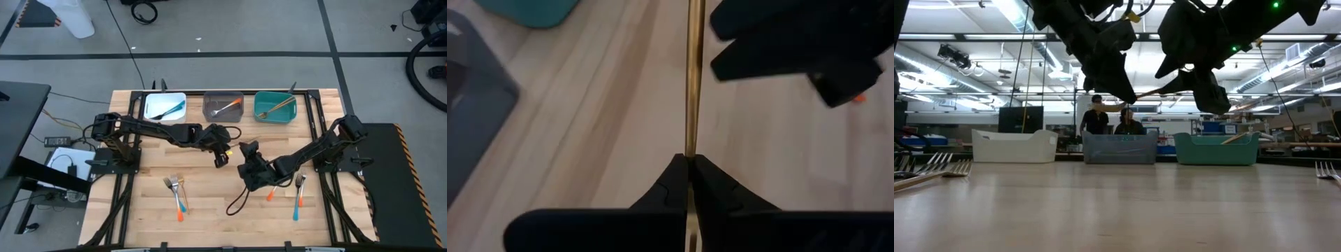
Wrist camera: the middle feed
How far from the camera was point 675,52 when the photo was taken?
0.901 feet

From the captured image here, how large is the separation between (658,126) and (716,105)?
0.07 metres

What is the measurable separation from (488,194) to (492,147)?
43 millimetres

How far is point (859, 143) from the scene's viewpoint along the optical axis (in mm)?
254

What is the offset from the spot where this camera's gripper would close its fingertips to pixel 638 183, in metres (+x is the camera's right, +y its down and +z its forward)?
(-0.042, 0.033, 0.107)

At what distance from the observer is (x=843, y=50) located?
4.14 inches

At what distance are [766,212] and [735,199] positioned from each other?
23 millimetres

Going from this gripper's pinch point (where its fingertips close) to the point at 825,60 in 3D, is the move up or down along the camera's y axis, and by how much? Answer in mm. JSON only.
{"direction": "up", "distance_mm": 51}

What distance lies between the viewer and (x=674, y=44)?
0.28 meters

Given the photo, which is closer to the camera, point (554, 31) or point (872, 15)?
point (872, 15)

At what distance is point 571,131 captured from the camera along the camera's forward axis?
228 millimetres

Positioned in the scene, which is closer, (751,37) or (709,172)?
(709,172)

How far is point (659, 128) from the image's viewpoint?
238mm

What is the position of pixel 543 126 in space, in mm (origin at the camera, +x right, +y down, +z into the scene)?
(-130, -1, 227)

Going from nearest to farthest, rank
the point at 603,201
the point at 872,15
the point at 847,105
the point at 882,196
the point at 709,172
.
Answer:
the point at 709,172, the point at 872,15, the point at 603,201, the point at 882,196, the point at 847,105

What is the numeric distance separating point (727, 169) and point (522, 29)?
0.28 metres

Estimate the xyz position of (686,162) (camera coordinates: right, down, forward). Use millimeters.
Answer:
(6, 14, 94)

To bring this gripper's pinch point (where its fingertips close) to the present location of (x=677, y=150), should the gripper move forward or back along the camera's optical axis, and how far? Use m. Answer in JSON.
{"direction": "forward", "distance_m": 0.122}

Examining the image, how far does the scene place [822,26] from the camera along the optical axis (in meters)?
0.11

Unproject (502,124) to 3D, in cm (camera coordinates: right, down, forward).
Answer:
(-16.9, -0.4, 22.3)

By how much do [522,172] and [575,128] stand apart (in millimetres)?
62

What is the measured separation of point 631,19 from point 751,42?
220 mm

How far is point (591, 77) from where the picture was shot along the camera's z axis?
25.2 cm

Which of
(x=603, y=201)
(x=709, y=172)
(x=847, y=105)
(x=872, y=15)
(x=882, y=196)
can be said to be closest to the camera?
(x=709, y=172)

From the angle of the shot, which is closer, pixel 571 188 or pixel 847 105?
pixel 571 188

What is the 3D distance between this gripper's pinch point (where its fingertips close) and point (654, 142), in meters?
0.13

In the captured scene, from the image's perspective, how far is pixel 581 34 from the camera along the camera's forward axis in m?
0.27
